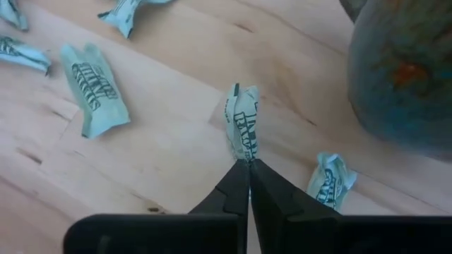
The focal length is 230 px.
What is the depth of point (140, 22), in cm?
14.6
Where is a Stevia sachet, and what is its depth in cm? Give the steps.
Position in the image: (242, 130)
Edge pixels: (226, 121), (255, 122)
Size in pixels = √((255 − 226)² + (122 − 121)²) = 29 px
Physical size ≈ 1.6 cm
Distance from the camera = focal length × physical size ÷ size in pixels = 230 × 1.6 ÷ 29 = 12.7 cm
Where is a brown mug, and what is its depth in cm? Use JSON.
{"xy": [406, 71], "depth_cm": 6.6}
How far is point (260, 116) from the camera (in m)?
0.127
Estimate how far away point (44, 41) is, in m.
0.145
